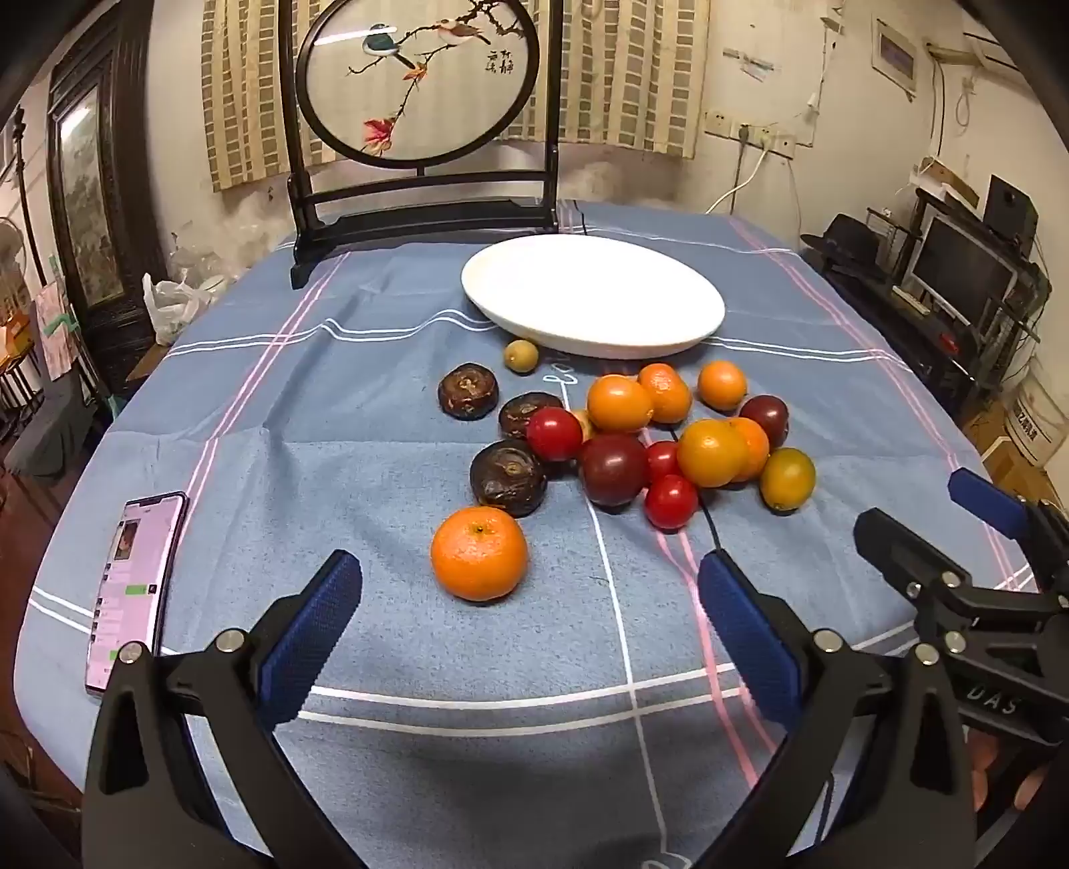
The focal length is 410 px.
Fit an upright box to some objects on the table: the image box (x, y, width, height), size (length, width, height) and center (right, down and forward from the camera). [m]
1. red cherry tomato: [644, 474, 55, 57]; [0.028, 0.021, 0.024]; [0.074, 0.040, 0.214] m
2. red cherry tomato: [526, 406, 57, 56]; [0.030, 0.023, 0.036]; [0.011, 0.008, 0.234] m

